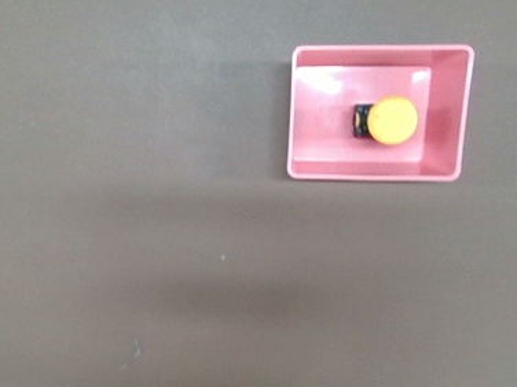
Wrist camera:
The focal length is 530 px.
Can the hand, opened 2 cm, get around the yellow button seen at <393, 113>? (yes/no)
no
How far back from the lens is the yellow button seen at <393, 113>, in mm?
roughly 426 mm
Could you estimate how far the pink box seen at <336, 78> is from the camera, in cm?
roughly 50.0 cm
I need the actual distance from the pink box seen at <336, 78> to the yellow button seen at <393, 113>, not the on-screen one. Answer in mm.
roughly 94 mm
